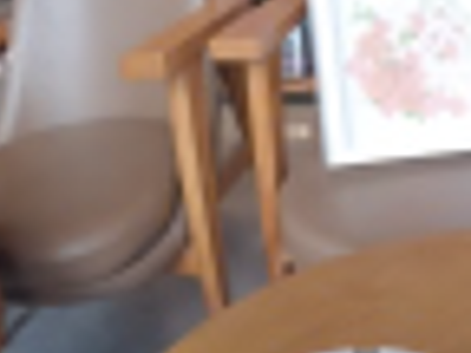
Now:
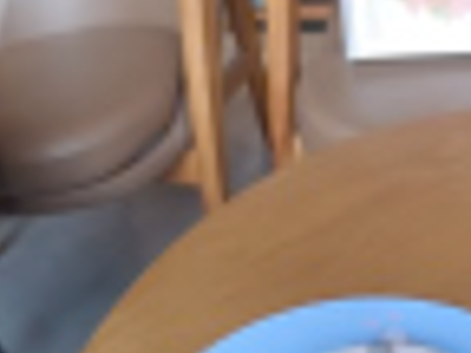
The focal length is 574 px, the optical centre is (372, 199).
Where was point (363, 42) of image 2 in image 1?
[339, 149]
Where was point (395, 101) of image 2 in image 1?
[365, 209]
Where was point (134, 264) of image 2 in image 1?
[146, 338]
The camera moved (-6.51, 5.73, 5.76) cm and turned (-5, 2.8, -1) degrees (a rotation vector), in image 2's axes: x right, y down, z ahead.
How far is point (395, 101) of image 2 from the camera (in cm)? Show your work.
Same point in image 1: (365, 209)
Lens distortion: small
Corrected for the turn = (365, 209) rotated by (5, -2.8, 1) degrees = (337, 158)
Parallax in x = 337 - 395 = -58 px
Pixels from centre = 337 - 372 = -35 px
Depth = (focal length × move right - pixels from centre × move ahead) / parallax = (574 × (-6.51) - (-35) × 5.76) / (-58) = (-3736.74 - (-201.6)) / (-58) = -3535.14 / (-58) = 61.0 cm
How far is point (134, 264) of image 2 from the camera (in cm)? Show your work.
Same point in image 1: (146, 338)
Lens distortion: too large to triangulate
Depth ≈ 104.5 cm
